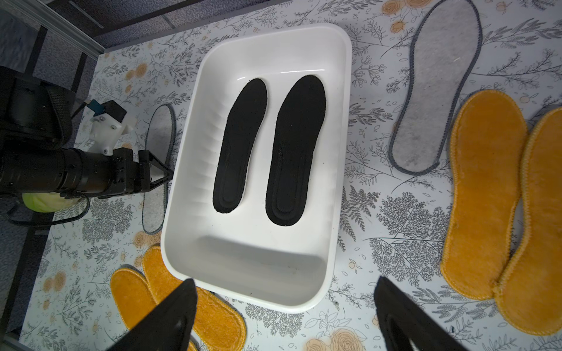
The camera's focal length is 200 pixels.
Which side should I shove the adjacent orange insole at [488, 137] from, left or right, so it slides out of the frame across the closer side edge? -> left
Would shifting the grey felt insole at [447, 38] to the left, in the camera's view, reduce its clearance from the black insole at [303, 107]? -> yes
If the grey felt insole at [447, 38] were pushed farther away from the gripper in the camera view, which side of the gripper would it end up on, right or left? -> right
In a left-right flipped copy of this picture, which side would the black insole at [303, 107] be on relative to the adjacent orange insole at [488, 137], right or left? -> right
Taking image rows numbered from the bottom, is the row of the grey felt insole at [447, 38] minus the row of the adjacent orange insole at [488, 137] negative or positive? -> positive
